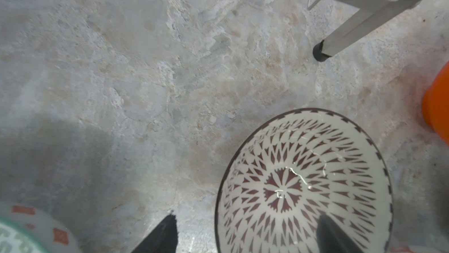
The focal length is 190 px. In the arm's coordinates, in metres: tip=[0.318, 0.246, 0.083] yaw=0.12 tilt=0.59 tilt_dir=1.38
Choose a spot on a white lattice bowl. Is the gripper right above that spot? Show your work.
White lattice bowl: at (299, 197)
Spot straight below the gripper: (234, 188)
Offset right in the picture ≈ 0.056 m
Offset up in the picture ≈ -0.008 m
Picture right, in the arm's axes = (cos(yaw), sin(yaw)) = (cos(0.12), sin(0.12)) = (0.993, 0.120)
Picture up, in the arm's axes = (-sin(yaw), cos(yaw)) = (-0.120, 0.993)
Move = offset right * picture right + offset up * picture up = 0.056 * (0.993, 0.120) + (-0.008) * (-0.120, 0.993) = (0.057, -0.001) m
New position = tip + move = (0.318, 0.246) + (0.057, -0.001) = (0.375, 0.245) m
Distance to move = sqrt(0.057^2 + (-0.001)^2) = 0.057 m
Lined up (within 0.02 m)? 0.057 >= 0.02, so no
